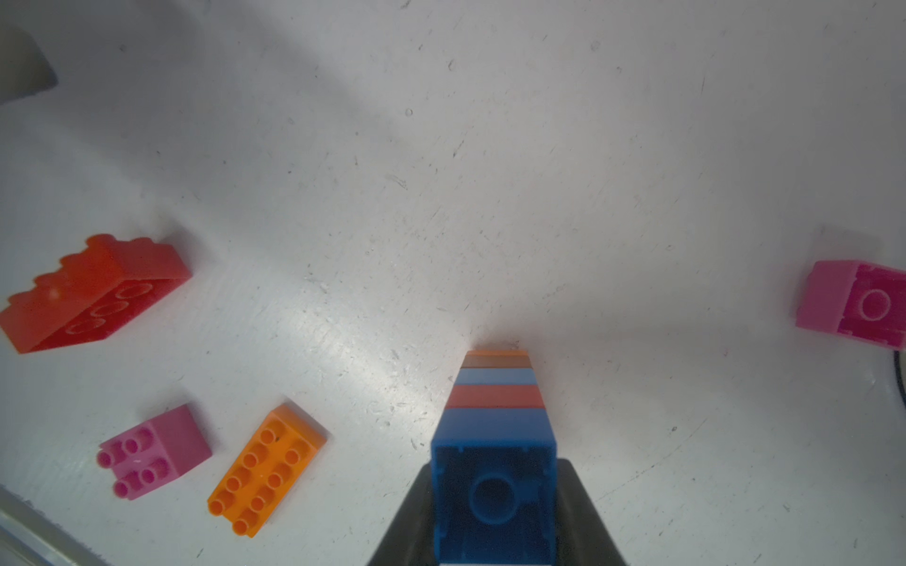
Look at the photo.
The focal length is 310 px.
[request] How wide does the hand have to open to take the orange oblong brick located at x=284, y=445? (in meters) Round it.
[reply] 0.03 m
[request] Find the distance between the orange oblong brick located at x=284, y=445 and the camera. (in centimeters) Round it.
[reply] Its depth is about 16 cm.
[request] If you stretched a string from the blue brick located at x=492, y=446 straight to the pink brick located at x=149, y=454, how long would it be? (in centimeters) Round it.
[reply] Around 18 cm, point to point.
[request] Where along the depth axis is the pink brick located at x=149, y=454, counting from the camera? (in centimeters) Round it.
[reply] Somewhere near 15 cm.
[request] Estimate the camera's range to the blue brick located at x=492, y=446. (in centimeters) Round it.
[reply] Approximately 8 cm.
